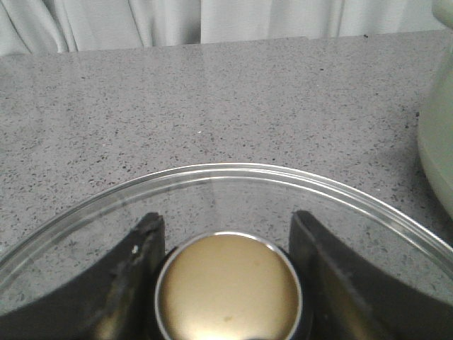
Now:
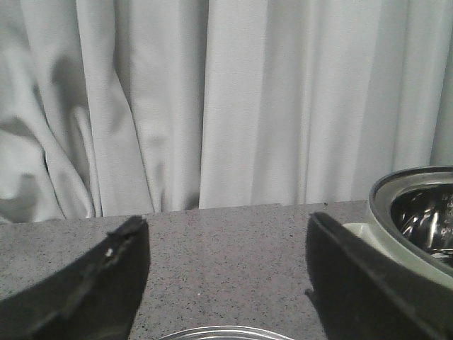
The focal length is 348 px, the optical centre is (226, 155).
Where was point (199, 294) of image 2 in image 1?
[200, 132]
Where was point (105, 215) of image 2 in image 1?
[81, 49]
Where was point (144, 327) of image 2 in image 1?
[125, 168]
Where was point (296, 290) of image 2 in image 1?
[331, 127]
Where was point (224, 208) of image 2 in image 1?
[233, 42]
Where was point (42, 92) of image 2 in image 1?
out of view
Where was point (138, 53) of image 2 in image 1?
out of view
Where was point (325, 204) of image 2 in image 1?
[366, 36]
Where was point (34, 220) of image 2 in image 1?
out of view
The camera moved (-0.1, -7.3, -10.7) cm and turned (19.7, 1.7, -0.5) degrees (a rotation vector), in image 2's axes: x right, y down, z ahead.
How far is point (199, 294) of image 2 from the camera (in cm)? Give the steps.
In image 1: (200, 132)
Lens distortion: small
Corrected for the turn = (200, 132) rotated by (-19.7, -1.7, 0.5) degrees = (188, 254)
Disparity in y = 254 - 294 = -40 px
Pixels from centre = 254 - 155 = 99 px
Depth = (focal length × move down - pixels from centre × move ahead) / disparity = (348 × (-7.3) - 99 × (-10.7)) / (-40) = (-2540.4 - (-1059.3)) / (-40) = -1481.1 / (-40) = 37.0 cm
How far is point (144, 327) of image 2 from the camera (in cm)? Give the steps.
In image 1: (125, 168)
Lens distortion: small
Corrected for the turn = (125, 168) rotated by (-19.7, -1.7, 0.5) degrees = (105, 294)
Disparity in x = 105 - 144 = -39 px
Pixels from centre = 105 - 226 = -121 px
Depth = (focal length × move right - pixels from centre × move ahead) / disparity = (348 × (-0.1) - (-121) × (-10.7)) / (-39) = (-34.8 - 1294.7) / (-39) = -1329.5 / (-39) = 34.1 cm
